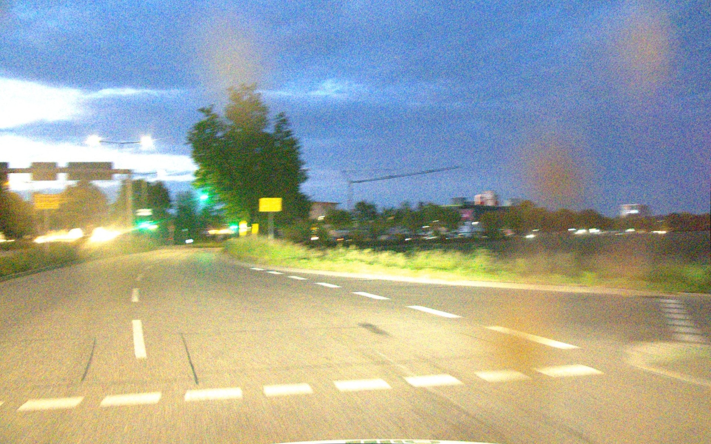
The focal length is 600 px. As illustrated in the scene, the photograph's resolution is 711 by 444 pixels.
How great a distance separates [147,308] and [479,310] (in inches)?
252

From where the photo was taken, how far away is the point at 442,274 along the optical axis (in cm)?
1657

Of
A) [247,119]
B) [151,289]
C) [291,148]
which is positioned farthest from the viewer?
[247,119]

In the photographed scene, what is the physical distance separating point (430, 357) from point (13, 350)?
542cm

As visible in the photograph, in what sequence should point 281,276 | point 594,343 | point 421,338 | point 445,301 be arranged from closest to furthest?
point 594,343
point 421,338
point 445,301
point 281,276

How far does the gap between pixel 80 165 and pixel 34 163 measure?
3945 millimetres

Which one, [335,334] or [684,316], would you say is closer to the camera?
[335,334]

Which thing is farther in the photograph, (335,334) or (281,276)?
(281,276)

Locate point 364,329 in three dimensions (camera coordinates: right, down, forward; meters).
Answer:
(0.04, 1.58, 8.93)

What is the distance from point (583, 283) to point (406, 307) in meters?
4.88

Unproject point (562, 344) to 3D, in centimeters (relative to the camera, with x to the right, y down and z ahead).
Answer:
(249, 149, 739)

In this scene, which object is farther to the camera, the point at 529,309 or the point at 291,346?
the point at 529,309

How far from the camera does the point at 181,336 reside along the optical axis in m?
8.61

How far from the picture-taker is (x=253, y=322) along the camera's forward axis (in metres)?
9.79

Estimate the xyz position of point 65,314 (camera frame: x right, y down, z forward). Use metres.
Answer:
(-5.49, 1.69, 11.08)

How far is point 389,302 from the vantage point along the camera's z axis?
1213 centimetres

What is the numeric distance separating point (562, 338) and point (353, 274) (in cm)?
1170

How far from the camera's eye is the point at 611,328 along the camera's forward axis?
8514 millimetres

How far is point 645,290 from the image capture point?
12817mm

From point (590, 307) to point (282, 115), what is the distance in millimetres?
34323

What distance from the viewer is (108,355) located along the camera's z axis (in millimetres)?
7492

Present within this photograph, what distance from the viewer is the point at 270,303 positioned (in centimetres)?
1223

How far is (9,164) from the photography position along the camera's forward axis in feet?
177
